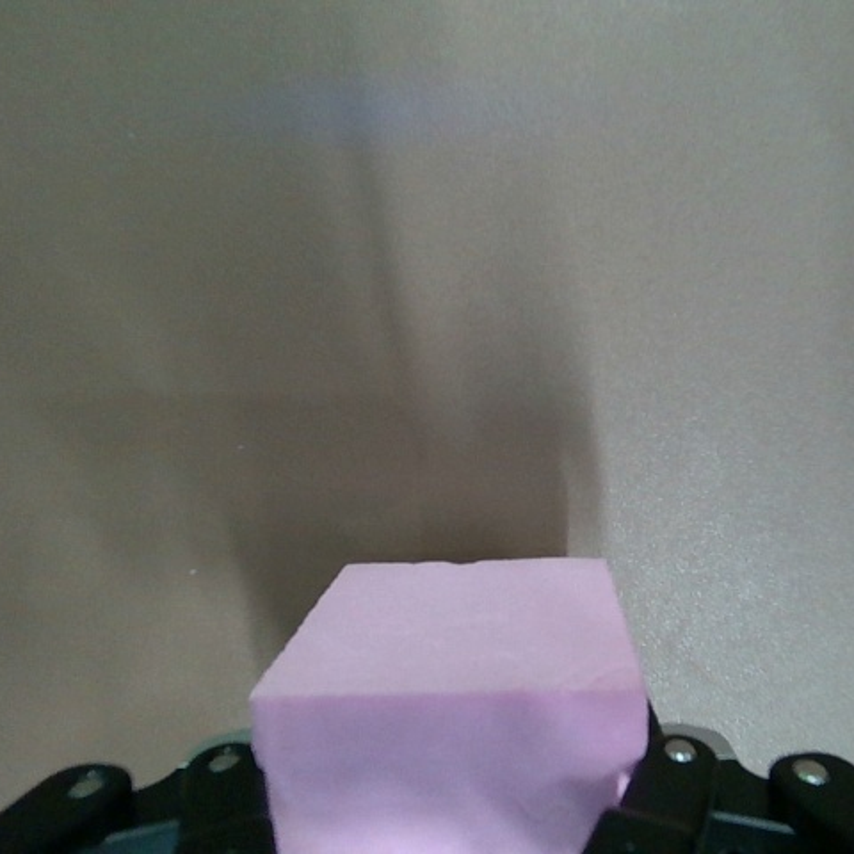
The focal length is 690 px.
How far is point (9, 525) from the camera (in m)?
0.177
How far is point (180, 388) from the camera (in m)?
0.173
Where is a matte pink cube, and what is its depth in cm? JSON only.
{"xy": [451, 707], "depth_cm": 10.3}
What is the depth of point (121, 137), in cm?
16.3
